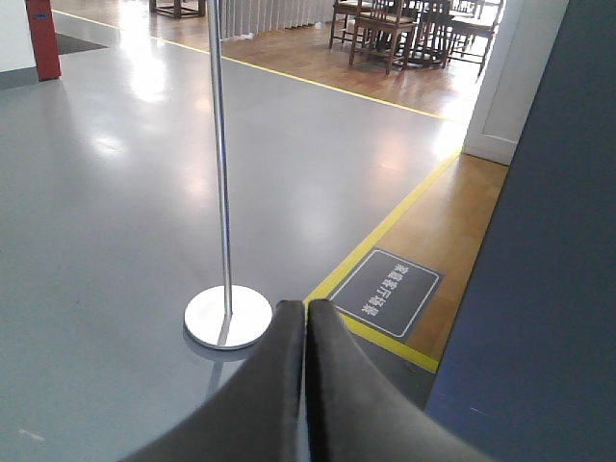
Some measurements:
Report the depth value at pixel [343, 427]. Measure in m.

0.074 m

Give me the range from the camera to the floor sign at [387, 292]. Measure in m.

1.735 m

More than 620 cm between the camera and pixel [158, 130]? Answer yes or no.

No

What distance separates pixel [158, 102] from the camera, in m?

3.270 m

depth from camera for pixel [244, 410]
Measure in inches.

3.2 in

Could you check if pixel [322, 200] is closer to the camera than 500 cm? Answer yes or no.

Yes

